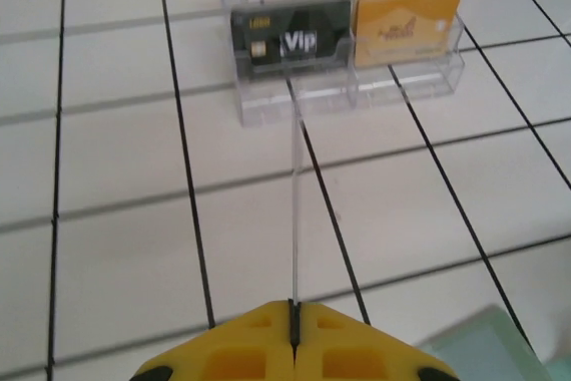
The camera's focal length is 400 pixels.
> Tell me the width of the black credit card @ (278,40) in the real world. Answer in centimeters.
5.3 cm
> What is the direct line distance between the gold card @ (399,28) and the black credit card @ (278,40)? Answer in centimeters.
10.1 cm
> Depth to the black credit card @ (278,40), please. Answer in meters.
0.307 m
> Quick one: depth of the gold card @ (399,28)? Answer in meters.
0.323 m
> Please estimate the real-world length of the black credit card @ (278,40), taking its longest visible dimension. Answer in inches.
3.6 in
